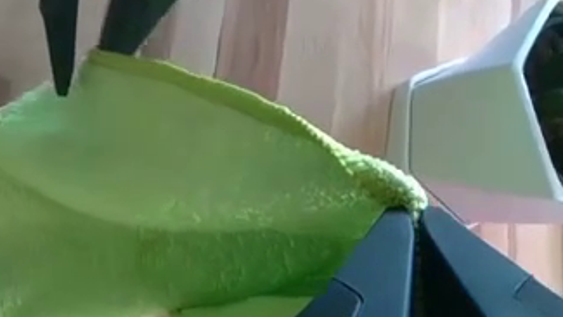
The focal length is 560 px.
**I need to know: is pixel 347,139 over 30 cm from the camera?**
yes

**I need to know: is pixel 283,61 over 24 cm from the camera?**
yes

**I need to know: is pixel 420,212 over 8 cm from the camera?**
yes

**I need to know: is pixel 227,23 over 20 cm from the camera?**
yes

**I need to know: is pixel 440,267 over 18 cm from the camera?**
no

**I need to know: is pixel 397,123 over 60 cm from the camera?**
no

